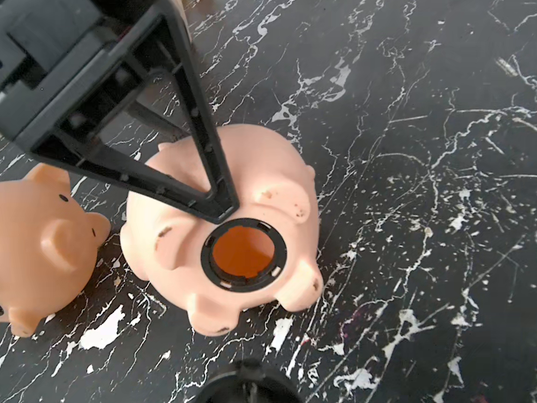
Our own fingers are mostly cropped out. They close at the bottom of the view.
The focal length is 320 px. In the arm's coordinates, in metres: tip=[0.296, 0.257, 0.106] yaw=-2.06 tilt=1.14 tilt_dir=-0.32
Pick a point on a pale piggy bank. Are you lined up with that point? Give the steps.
Pale piggy bank: pixel (4, 250)
Spot straight below the gripper: (254, 402)
Offset right in the image ≈ -0.180 m
Offset up in the image ≈ 0.093 m
Image right, in the arm's axes = (cos(yaw), sin(yaw)) = (cos(-2.06), sin(-2.06)) = (-0.470, -0.883)
Image up, in the arm's axes = (-sin(yaw), cos(yaw)) = (0.883, -0.470)
Move = offset right × image right + offset up × image up = -0.180 × (-0.470, -0.883) + 0.093 × (0.883, -0.470) = (0.167, 0.115) m
Goal = tip + move = (0.296, 0.257) + (0.167, 0.115) = (0.463, 0.372) m
Distance to move = √(0.167² + 0.115²) = 0.203 m
Lined up (within 0.02 m)? 0.203 ≥ 0.02, so no
